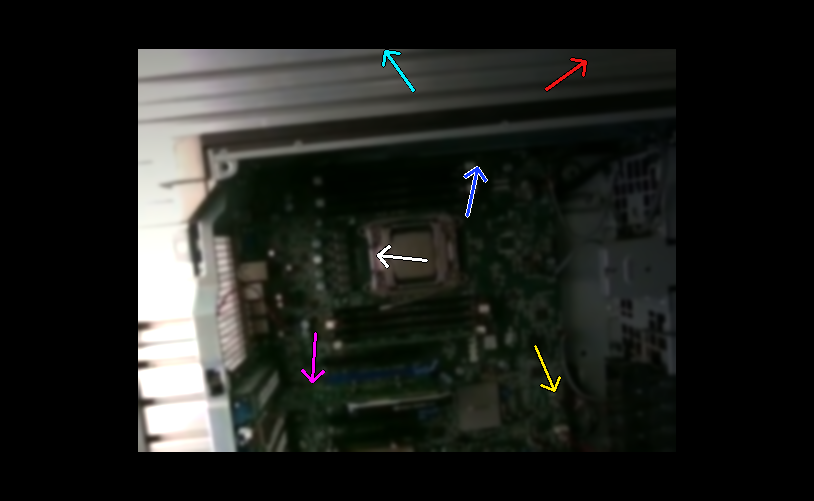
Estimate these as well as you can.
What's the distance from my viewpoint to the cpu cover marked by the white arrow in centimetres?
approximately 48.4 cm
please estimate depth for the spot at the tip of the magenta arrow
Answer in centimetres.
approximately 48.5 cm
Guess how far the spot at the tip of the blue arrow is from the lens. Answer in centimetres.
approximately 49.3 cm
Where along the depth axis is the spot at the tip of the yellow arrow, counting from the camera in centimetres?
approximately 50.6 cm
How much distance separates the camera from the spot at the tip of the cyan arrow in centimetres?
approximately 50.3 cm
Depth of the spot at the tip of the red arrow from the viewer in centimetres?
approximately 51.8 cm
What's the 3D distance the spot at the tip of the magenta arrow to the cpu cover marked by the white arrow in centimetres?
approximately 14.0 cm
